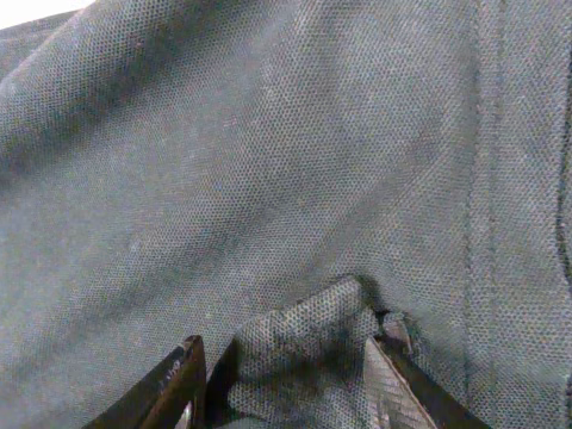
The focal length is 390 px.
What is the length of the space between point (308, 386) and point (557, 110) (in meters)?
0.09

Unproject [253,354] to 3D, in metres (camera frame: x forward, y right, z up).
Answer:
(0.103, -0.009, -0.037)

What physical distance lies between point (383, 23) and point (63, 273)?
0.13 m

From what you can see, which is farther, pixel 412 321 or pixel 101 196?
pixel 101 196

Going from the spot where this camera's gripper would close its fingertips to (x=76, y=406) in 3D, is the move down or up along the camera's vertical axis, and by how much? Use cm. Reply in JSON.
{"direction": "down", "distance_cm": 3.2}

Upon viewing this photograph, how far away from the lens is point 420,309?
94 millimetres

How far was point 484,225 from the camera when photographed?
0.09 m

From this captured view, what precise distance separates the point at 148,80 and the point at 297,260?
0.07 m

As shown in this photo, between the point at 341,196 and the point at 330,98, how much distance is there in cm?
2.5

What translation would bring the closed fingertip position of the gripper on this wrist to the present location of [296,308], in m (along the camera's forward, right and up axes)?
(0.006, 0.001, 0.010)

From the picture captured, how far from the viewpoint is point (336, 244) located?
0.10 meters

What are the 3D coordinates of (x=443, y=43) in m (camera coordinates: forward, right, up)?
(0.090, 0.037, 0.041)

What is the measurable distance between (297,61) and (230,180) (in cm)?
3.6

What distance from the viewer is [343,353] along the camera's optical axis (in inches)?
3.91

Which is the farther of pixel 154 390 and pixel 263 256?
pixel 263 256

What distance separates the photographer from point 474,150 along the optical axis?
0.09m

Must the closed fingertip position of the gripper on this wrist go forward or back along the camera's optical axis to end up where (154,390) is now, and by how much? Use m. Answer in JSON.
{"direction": "back", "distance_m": 0.029}

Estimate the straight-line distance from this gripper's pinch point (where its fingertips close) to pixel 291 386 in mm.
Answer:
14

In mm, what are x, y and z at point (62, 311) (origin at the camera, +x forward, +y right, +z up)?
(133, -76, -33)

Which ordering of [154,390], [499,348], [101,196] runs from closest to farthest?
1. [154,390]
2. [499,348]
3. [101,196]

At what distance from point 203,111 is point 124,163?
34 mm

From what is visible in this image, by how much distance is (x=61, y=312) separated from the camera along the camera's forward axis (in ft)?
0.44

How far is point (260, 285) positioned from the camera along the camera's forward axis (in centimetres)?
10.9

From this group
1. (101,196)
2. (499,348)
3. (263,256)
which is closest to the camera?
(499,348)

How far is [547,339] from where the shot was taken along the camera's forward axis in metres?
0.08

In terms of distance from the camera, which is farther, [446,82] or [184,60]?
[184,60]

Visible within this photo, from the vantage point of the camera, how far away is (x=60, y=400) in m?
0.14
